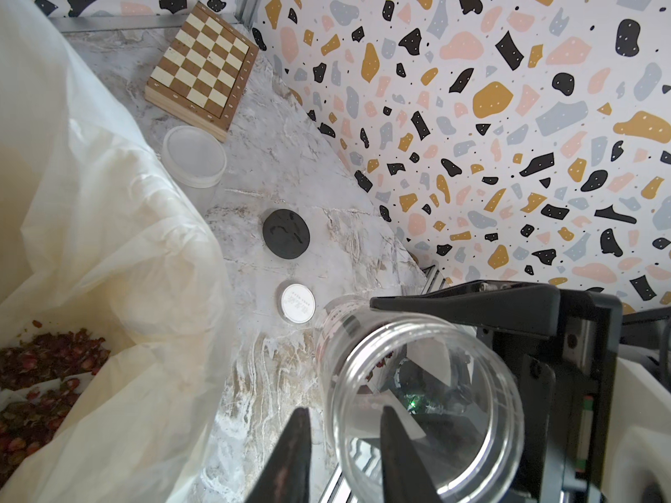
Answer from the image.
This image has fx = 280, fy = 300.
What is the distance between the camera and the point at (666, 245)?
Approx. 48.6 centimeters.

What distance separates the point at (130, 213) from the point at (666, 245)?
Approx. 77.7 centimeters.

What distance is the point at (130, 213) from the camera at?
Approx. 13.5 centimeters.

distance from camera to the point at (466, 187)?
Approx. 61.5 centimeters.

